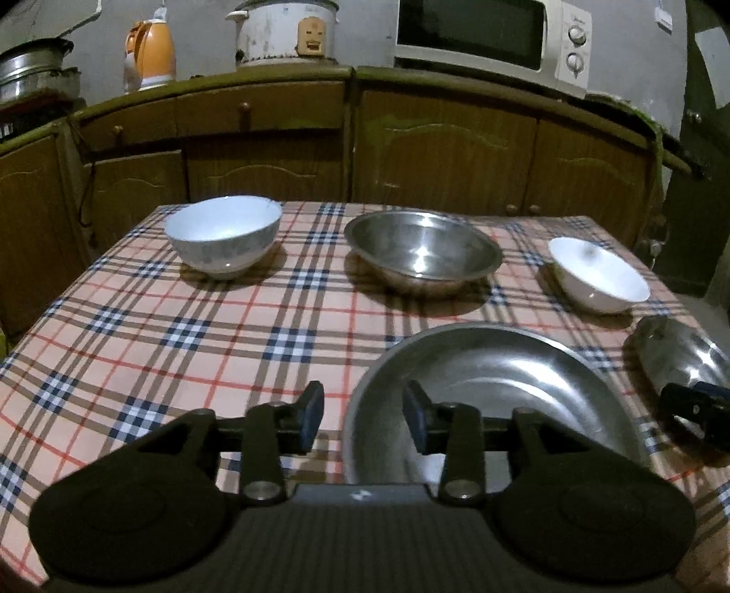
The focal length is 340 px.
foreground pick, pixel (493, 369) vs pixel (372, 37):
Pixel (493, 369)
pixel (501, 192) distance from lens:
66.4 cm
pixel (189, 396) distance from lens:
23.1 cm
